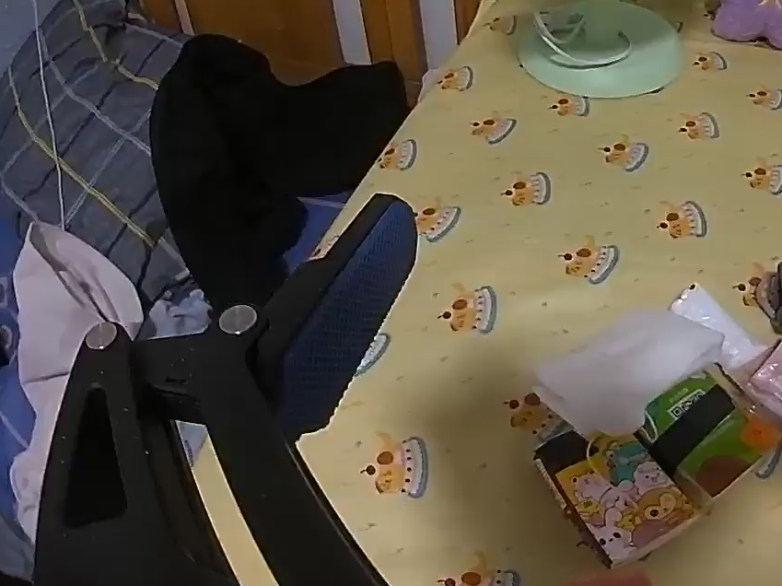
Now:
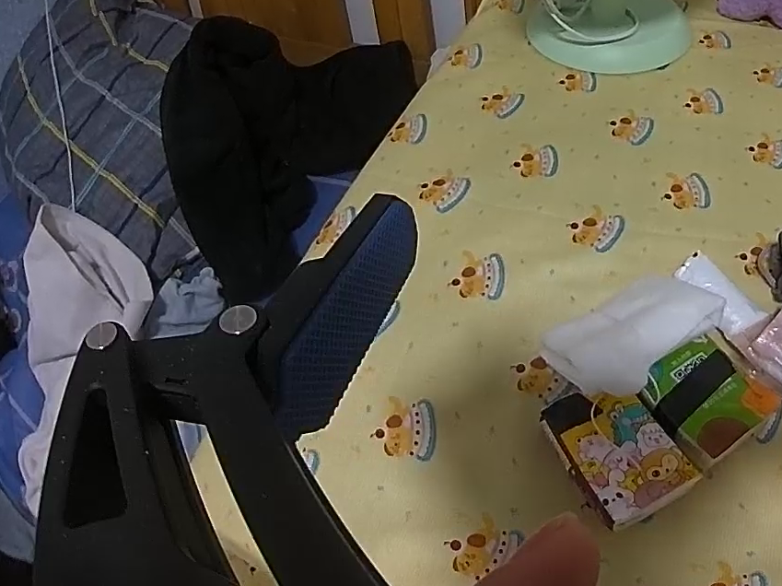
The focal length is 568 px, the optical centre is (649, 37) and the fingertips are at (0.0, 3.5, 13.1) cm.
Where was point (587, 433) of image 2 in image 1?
[583, 472]
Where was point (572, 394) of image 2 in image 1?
[566, 433]
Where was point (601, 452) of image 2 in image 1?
[597, 492]
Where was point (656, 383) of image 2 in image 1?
[653, 422]
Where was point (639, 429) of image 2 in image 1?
[636, 468]
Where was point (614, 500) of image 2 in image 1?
[612, 540]
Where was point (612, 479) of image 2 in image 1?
[609, 519]
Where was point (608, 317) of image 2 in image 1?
[602, 351]
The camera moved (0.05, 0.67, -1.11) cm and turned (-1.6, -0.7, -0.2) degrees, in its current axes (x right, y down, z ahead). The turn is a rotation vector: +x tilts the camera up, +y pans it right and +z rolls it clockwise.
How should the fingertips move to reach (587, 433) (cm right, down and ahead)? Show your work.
In image 1: (583, 472)
Lens distortion: too large to triangulate
Estimated depth ≈ 22.6 cm
Right of the camera ≈ -3.0 cm
Down from the camera ≈ 19.2 cm
Offset = (right, down, depth) - fingertips = (-3.0, 19.2, 22.6) - (0.0, 3.5, 13.1) = (-3.0, 15.7, 9.5) cm
Between the fingers? no
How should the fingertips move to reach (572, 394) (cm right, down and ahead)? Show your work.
In image 1: (566, 433)
Lens distortion: too large to triangulate
Estimated depth ≈ 24.5 cm
Right of the camera ≈ -3.9 cm
Down from the camera ≈ 18.1 cm
Offset = (right, down, depth) - fingertips = (-3.9, 18.1, 24.5) - (0.0, 3.5, 13.1) = (-3.9, 14.6, 11.4) cm
Between the fingers? no
